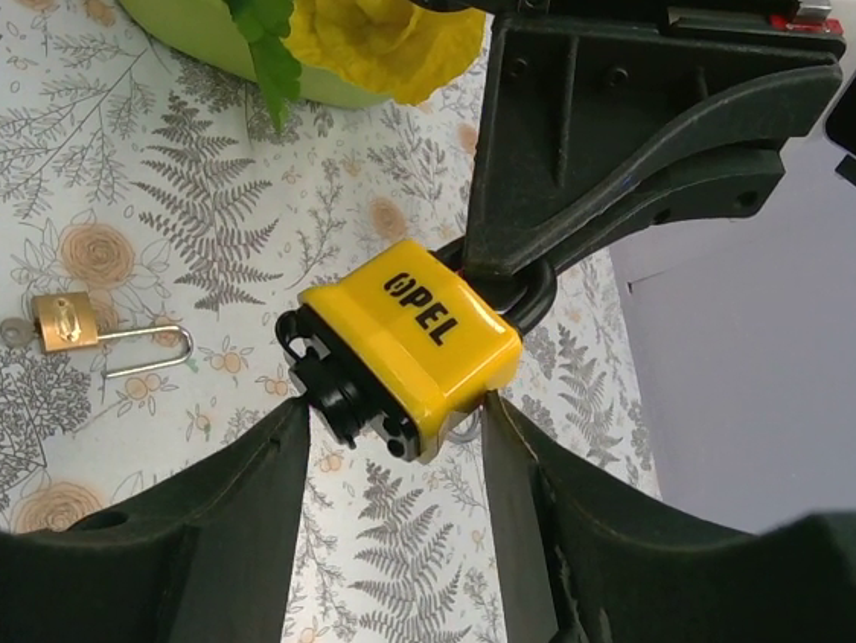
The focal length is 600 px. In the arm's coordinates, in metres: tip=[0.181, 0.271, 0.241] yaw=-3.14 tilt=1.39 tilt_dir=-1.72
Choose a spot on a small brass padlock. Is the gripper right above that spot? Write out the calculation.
Small brass padlock: at (63, 317)
Where the gripper would land: (395, 409)
Error right in the image ≈ -0.051 m
Error up in the image ≈ 0.092 m
Image right, in the arm's axes = (cos(yaw), sin(yaw)) = (cos(-3.14), sin(-3.14)) = (-1.000, -0.002)
Image up, in the arm's axes = (-sin(yaw), cos(yaw)) = (0.002, -1.000)
Move = error right · image right + error up · image up = -0.051 · (-1.000, -0.002) + 0.092 · (0.002, -1.000) = (0.051, -0.092) m
Target = tip + move = (0.181, 0.271) + (0.051, -0.092) = (0.232, 0.179) m
Length of the move = √(0.051² + (-0.092)²) = 0.105 m
Lined up (within 0.02 m)? 0.105 ≥ 0.02, so no
